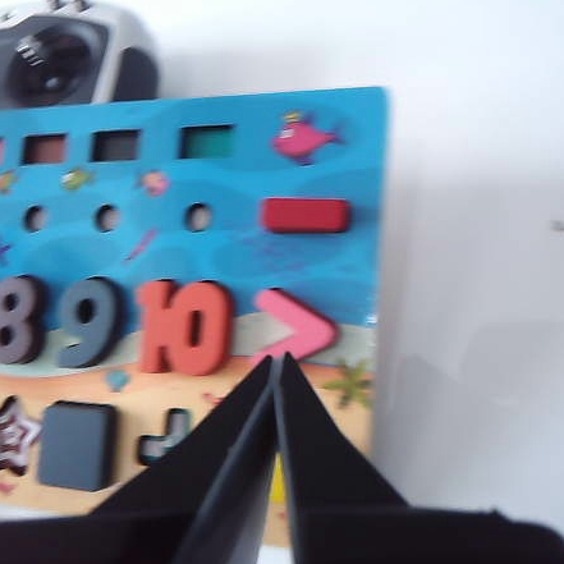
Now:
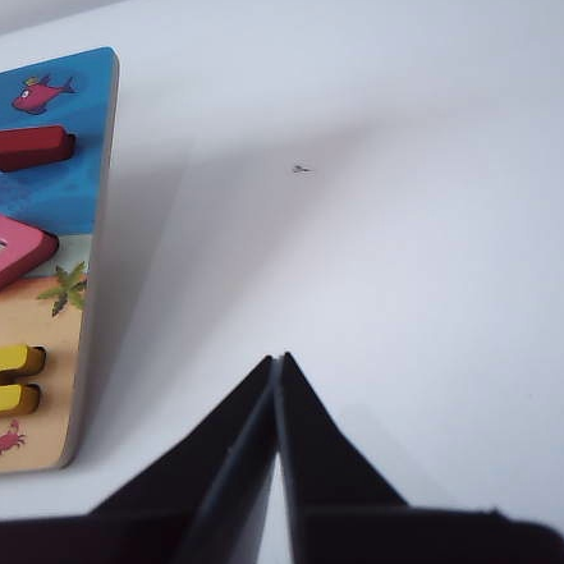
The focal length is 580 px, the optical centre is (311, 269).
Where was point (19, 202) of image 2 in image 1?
[293, 274]
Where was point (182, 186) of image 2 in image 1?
[419, 219]
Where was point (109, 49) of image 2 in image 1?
[380, 89]
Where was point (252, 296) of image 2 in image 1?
[521, 398]
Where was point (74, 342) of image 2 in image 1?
[363, 443]
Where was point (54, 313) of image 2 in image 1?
[339, 407]
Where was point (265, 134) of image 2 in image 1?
[514, 165]
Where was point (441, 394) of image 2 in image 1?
out of view
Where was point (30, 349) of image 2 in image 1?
hidden
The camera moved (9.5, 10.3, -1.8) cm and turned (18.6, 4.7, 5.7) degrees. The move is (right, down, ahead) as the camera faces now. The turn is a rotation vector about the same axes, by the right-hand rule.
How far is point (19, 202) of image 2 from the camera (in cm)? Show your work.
Same point in image 1: (293, 274)
Lens distortion: small
With the camera's turn undone = (293, 274) rotated by (-18.6, -4.7, -5.7) degrees = (253, 475)
Shift in y = 475 - 202 = 273 px
Pixels from centre = 475 - 269 = 206 px
Depth = (focal length * move down - pixels from centre * move ahead) / shift = (580 * 10.3 - 206 * (-1.8)) / 273 = (5974 - (-370.8)) / 273 = 6344.8 / 273 = 23.2 cm
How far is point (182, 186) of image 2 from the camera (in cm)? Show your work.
Same point in image 1: (419, 219)
Lens distortion: small
With the camera's turn undone = (419, 219) rotated by (-18.6, -4.7, -5.7) degrees = (376, 401)
Shift in y = 401 - 186 = 215 px
Pixels from centre = 401 - 269 = 132 px
Depth = (focal length * move down - pixels from centre * move ahead) / shift = (580 * 10.3 - 132 * (-1.8)) / 215 = (5974 - (-237.6)) / 215 = 6211.6 / 215 = 28.9 cm
